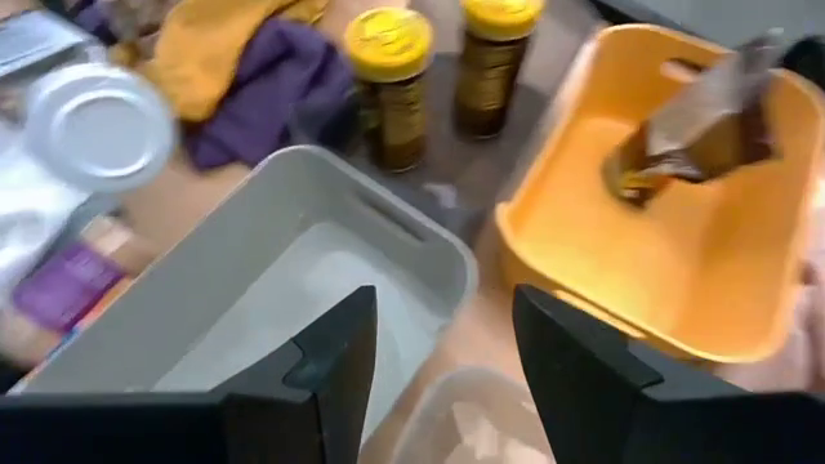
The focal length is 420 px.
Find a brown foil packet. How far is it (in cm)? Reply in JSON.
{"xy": [703, 137], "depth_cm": 24.5}
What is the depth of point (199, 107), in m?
0.318
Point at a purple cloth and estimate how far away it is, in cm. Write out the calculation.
Location: (293, 72)
Opposite edges: (235, 160), (320, 36)
Apparent size = √((320 - 235)² + (160 - 36)²) = 150 px
Physical size ≈ 11.9 cm
Depth = focal length × physical size / apparent size = 420 × 11.9 / 150 = 33.3 cm
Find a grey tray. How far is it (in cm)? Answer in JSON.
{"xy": [311, 236], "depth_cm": 30.9}
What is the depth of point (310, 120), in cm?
32.8
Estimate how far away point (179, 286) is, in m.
0.233
